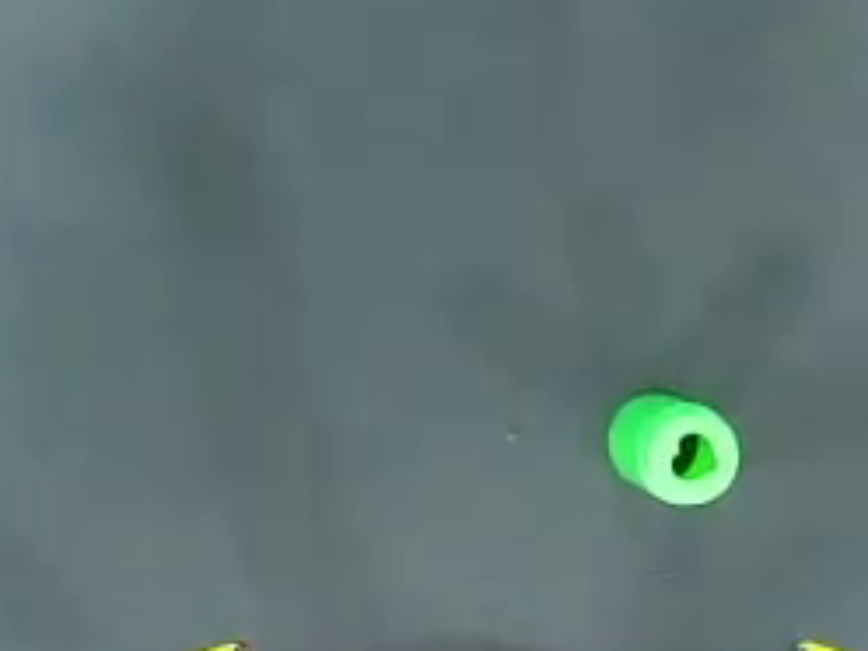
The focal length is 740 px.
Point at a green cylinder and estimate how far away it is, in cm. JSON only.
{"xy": [673, 442], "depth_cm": 16.8}
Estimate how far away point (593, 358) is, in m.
0.22
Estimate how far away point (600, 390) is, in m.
0.22
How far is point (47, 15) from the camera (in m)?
0.21
